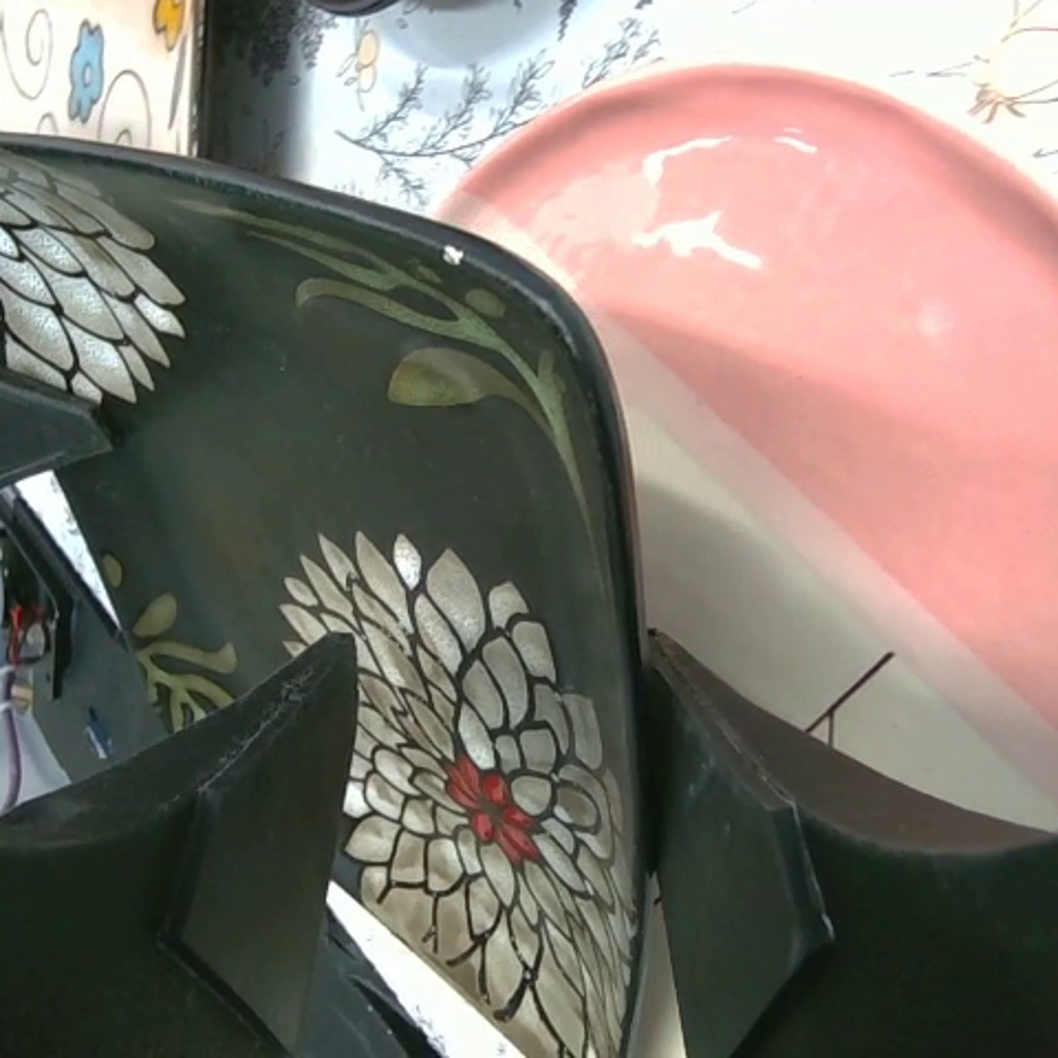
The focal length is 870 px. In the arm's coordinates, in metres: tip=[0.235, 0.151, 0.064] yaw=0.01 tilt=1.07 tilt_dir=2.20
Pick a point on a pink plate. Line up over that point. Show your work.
Pink plate: pixel (915, 417)
Going straight down, the gripper lands at: (523, 644)
Gap right in the image ≈ 0.048 m
Gap up in the image ≈ 0.041 m
Image right, in the arm's axes = (cos(yaw), sin(yaw)) = (cos(0.01), sin(0.01)) = (1.000, 0.010)
Image up, in the arm's axes = (-sin(yaw), cos(yaw)) = (-0.010, 1.000)
Move = gap right * image right + gap up * image up = 0.048 * (1.000, 0.010) + 0.041 * (-0.010, 1.000) = (0.048, 0.041) m
New position = tip + move = (0.235, 0.151) + (0.048, 0.041) = (0.283, 0.192) m
Length of the move = sqrt(0.048^2 + 0.041^2) = 0.063 m
Lined up already (within 0.02 m)? 0.063 >= 0.02, so no
